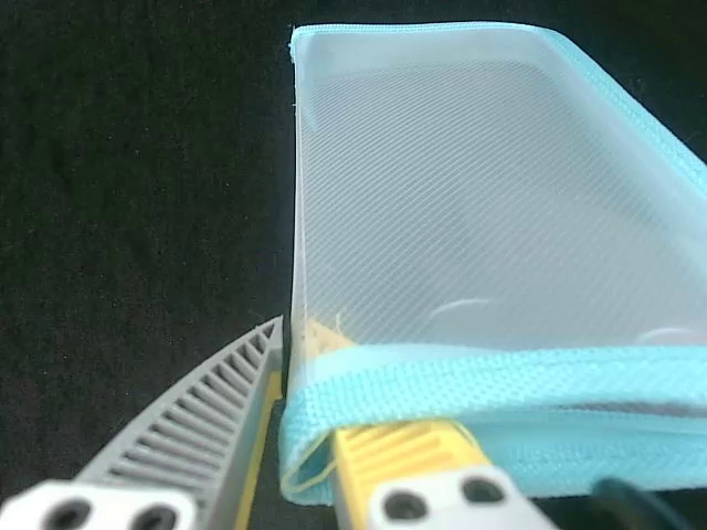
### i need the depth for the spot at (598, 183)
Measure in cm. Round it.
Roughly 20 centimeters

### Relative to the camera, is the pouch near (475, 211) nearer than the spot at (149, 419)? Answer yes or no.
No

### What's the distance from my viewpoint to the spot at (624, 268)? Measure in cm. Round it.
Roughly 18 centimeters

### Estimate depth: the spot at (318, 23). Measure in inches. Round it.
Roughly 10 inches

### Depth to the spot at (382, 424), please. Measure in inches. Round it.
Roughly 4 inches

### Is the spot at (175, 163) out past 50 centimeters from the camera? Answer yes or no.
No

